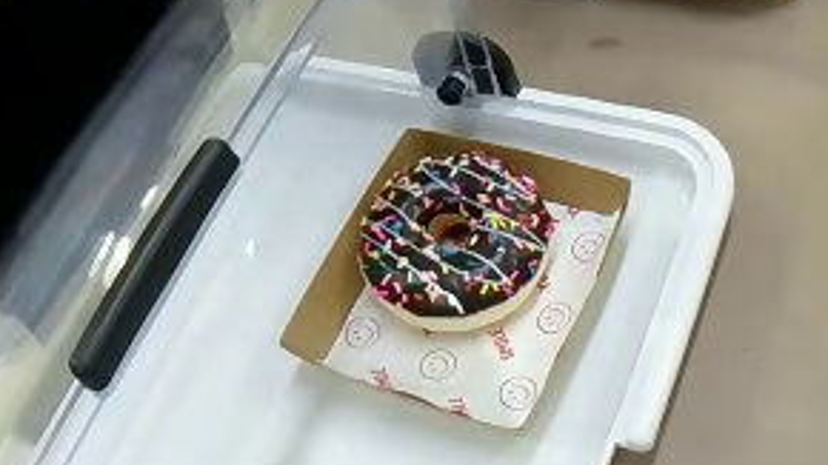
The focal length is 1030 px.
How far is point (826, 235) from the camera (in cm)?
50.1
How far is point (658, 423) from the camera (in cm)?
43.9
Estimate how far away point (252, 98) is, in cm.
37.4
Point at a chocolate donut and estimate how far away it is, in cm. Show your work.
Pixel: (461, 226)
Opposite edges: (390, 307), (523, 174)
Span in pixels = √((523 - 390)² + (307 - 174)²) = 188 px
True span ≈ 9.2 cm
Distance from the camera = focal length · true span / span in pixels = 1030 · 9.2 / 188 = 50.4 cm
